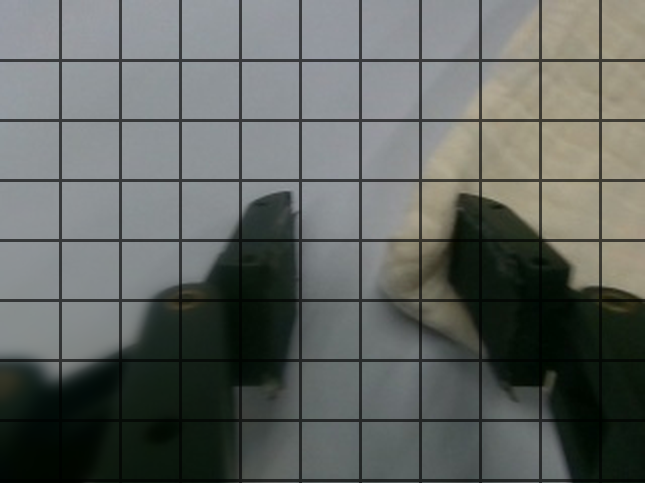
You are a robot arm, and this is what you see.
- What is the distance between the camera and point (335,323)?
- ~11.0 cm
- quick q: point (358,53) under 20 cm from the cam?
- Yep
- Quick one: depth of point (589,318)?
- ~6.5 cm
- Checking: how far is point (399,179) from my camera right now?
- ~12.6 cm
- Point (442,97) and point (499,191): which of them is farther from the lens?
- Point (442,97)
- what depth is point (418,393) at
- ~10.5 cm
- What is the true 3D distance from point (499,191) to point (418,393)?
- ~5.6 cm
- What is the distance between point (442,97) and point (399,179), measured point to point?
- ~3.5 cm
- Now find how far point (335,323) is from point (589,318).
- ~5.9 cm
